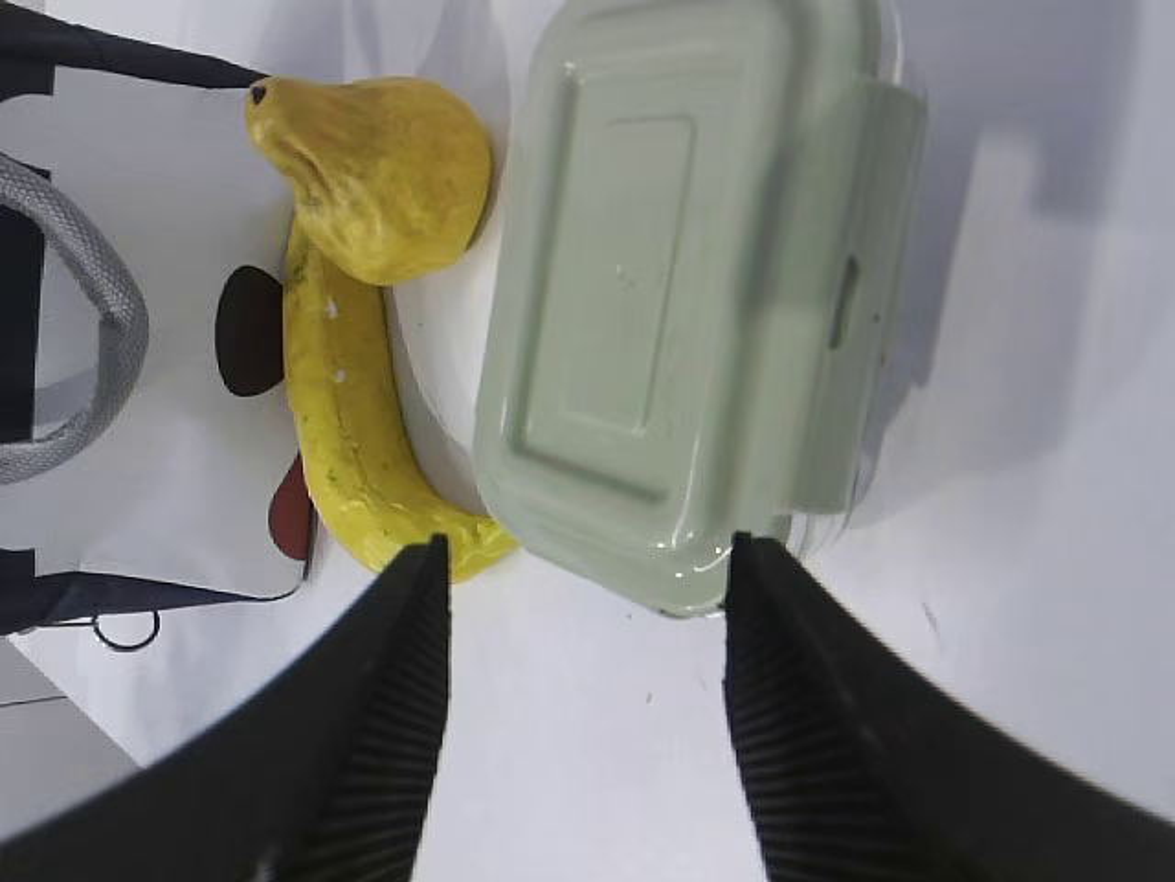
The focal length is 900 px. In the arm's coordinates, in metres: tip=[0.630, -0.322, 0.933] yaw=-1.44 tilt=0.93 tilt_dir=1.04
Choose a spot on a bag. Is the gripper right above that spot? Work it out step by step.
Bag: at (153, 495)
Spot straight below the gripper: (962, 548)
Gap right in the image ~ -0.288 m
Gap up in the image ~ 0.013 m
Image right, in the arm's axes = (cos(yaw), sin(yaw)) = (cos(-1.44), sin(-1.44)) = (0.130, -0.991)
Image up, in the arm's axes = (-sin(yaw), cos(yaw)) = (0.991, 0.130)
Move = gap right * image right + gap up * image up = -0.288 * (0.130, -0.991) + 0.013 * (0.991, 0.130) = (-0.025, 0.287) m
New position = tip + move = (0.630, -0.322) + (-0.025, 0.287) = (0.605, -0.035) m
Length of the move = sqrt((-0.025)**2 + 0.287**2) = 0.288 m
Lined up (within 0.02 m)? 0.288 >= 0.02, so no
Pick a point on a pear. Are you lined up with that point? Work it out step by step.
Pear: at (386, 160)
Spot straight below the gripper: (962, 548)
Gap right in the image ~ -0.164 m
Gap up in the image ~ 0.122 m
Image right, in the arm's axes = (cos(yaw), sin(yaw)) = (cos(-1.44), sin(-1.44)) = (0.130, -0.991)
Image up, in the arm's axes = (-sin(yaw), cos(yaw)) = (0.991, 0.130)
Move = gap right * image right + gap up * image up = -0.164 * (0.130, -0.991) + 0.122 * (0.991, 0.130) = (0.100, 0.178) m
New position = tip + move = (0.630, -0.322) + (0.100, 0.178) = (0.730, -0.144) m
Length of the move = sqrt(0.100**2 + 0.178**2) = 0.204 m
Lined up (within 0.02 m)? 0.204 >= 0.02, so no
